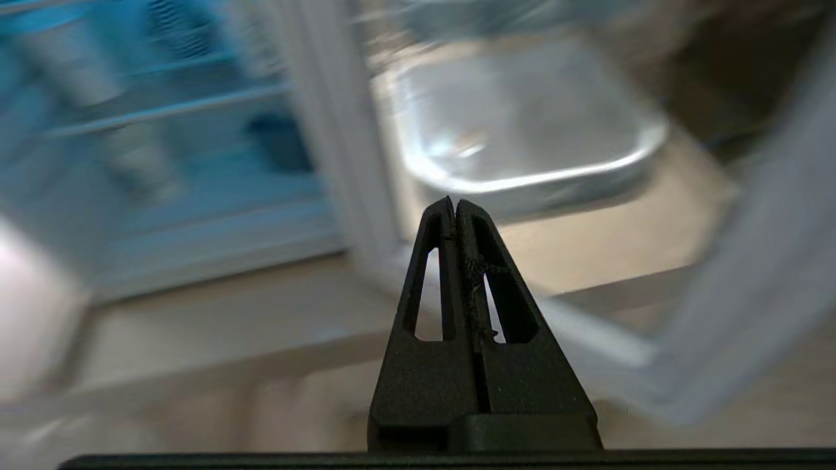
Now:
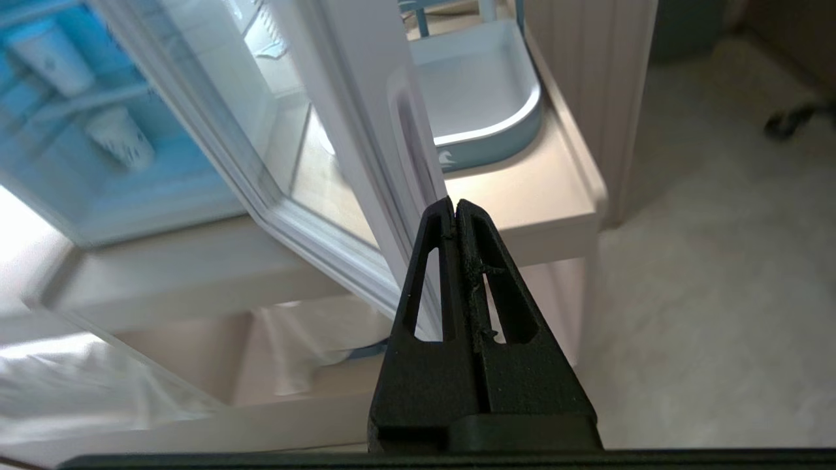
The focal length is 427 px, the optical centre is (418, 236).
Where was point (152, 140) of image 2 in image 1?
[180, 162]
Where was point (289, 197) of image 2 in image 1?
[403, 240]
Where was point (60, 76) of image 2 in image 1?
[82, 78]
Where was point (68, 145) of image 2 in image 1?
[81, 171]
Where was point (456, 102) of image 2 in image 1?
[543, 125]
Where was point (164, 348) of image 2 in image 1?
[183, 417]
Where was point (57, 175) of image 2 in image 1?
[72, 213]
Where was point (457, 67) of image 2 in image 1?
[528, 86]
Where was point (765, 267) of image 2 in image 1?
hidden
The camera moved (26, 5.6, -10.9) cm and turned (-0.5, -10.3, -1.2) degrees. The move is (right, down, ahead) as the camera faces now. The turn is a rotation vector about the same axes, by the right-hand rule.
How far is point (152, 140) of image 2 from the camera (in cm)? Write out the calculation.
Same point in image 1: (180, 162)
Lens distortion: small
Corrected for the turn = (180, 162) rotated by (0.5, 10.3, 1.2) degrees = (274, 160)
Disparity in x = 274 − 152 = 122 px
Pixels from centre = 274 − 418 = -144 px
Depth = (focal length × move right − pixels from centre × move ahead) ÷ disparity = (427 × 26 − (-144) × (-10.9)) ÷ 122 = (11102 − 1569.6) ÷ 122 = 9532.4 ÷ 122 = 78.1 cm
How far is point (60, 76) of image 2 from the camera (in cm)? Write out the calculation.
Same point in image 1: (82, 78)
Lens distortion: small
Corrected for the turn = (82, 78) rotated by (0.5, 10.3, 1.2) degrees = (194, 86)
Disparity in x = 194 − 60 = 134 px
Pixels from centre = 194 − 418 = -224 px
Depth = (focal length × move right − pixels from centre × move ahead) ÷ disparity = (427 × 26 − (-224) × (-10.9)) ÷ 134 = (11102 − 2441.6) ÷ 134 = 8660.4 ÷ 134 = 64.6 cm
